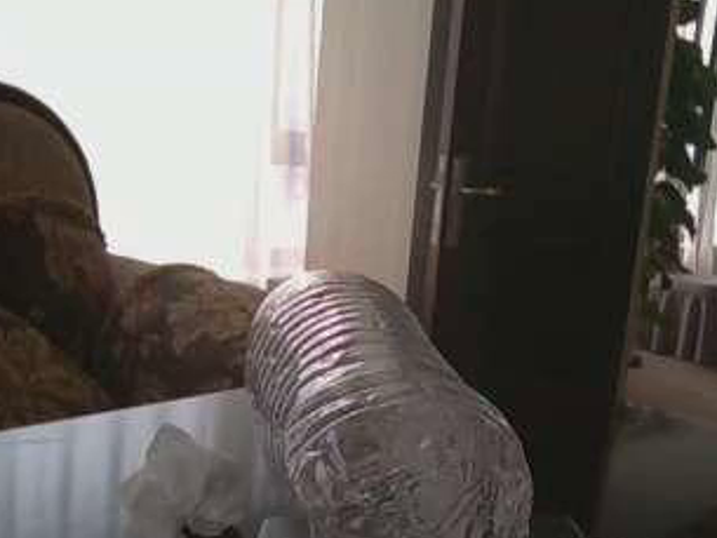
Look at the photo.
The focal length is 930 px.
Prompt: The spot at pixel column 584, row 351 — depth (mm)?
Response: 2803 mm

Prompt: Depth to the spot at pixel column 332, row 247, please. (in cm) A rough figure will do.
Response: 267 cm

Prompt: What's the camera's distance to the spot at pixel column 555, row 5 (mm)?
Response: 2460 mm

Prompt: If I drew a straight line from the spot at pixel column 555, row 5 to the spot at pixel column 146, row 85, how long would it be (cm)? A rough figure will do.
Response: 122 cm

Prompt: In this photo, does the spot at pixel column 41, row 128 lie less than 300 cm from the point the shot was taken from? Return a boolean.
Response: true

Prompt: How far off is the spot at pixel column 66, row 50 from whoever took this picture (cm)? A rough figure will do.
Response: 264 cm

